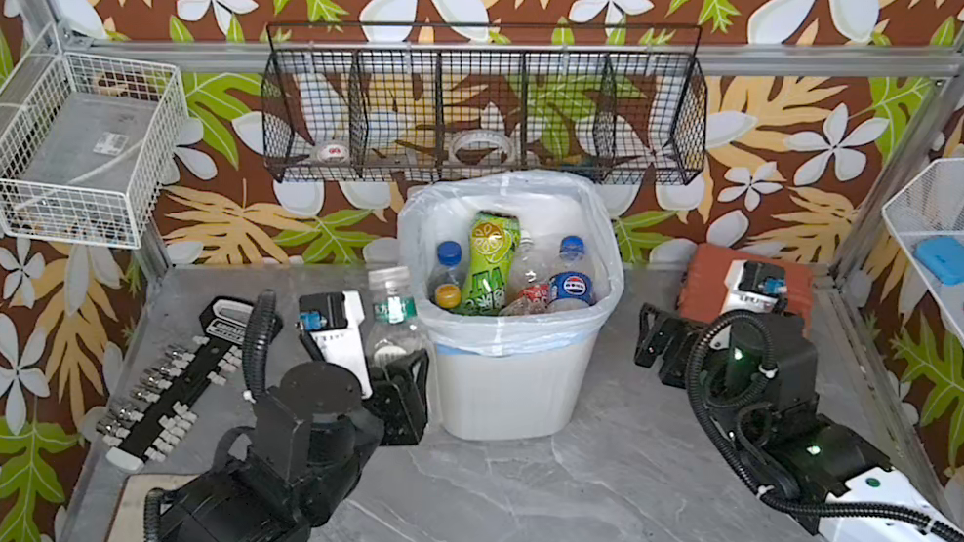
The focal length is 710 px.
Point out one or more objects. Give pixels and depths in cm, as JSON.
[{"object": "clear tape roll", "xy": [473, 146], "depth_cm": 99.8}, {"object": "white wire basket", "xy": [77, 148], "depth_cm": 86.3}]
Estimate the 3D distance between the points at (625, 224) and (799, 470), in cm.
69.6
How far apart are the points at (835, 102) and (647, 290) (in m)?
0.386
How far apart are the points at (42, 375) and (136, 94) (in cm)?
39.2
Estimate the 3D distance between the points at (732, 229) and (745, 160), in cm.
13.8
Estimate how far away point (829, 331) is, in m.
1.164
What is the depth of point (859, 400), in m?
1.068
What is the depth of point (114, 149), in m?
0.867
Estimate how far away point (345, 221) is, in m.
1.191
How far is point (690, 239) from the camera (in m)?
1.222
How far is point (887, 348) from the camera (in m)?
1.150
